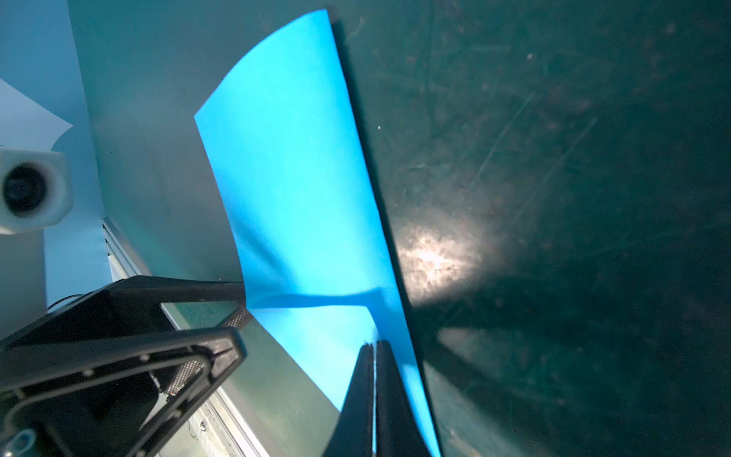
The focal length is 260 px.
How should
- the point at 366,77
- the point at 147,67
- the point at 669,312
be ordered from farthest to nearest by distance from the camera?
the point at 147,67 > the point at 366,77 > the point at 669,312

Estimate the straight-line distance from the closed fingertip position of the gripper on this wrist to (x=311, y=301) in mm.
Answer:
41

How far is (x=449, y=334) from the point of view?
0.298 ft

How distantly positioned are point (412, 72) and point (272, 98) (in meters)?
0.059

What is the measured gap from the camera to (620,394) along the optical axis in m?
0.065

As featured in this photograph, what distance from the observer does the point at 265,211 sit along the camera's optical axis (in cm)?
12.8

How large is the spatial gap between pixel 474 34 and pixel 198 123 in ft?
0.503

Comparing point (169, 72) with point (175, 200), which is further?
point (175, 200)

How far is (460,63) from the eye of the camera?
0.074 metres

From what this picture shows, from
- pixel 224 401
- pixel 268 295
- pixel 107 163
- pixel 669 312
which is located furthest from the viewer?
pixel 107 163

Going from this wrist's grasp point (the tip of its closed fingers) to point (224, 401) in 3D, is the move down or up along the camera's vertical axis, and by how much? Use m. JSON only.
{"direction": "down", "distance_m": 0.121}

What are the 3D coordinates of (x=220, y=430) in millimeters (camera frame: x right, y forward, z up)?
(-153, 267, -212)

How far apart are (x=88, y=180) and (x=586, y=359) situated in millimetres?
676

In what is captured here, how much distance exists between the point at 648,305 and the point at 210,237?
0.759ft

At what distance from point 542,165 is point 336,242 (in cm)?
7.5

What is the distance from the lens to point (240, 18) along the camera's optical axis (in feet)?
0.416

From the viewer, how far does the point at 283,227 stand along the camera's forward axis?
12.2cm

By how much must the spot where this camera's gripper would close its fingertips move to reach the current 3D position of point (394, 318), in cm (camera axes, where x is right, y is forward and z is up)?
(1.2, 0.6, 1.2)

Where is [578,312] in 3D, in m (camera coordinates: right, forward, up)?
(0.056, 0.067, -0.025)

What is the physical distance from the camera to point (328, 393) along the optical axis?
141 millimetres

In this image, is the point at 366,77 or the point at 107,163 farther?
the point at 107,163

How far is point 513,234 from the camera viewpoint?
0.074 m

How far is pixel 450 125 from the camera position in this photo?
0.079m

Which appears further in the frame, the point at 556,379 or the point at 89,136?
the point at 89,136

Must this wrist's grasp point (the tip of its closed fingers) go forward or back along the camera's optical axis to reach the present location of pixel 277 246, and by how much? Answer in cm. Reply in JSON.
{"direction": "forward", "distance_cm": 3.5}

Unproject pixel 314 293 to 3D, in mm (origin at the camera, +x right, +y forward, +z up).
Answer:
(-25, 122, -35)

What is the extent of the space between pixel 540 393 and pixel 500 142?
70 mm
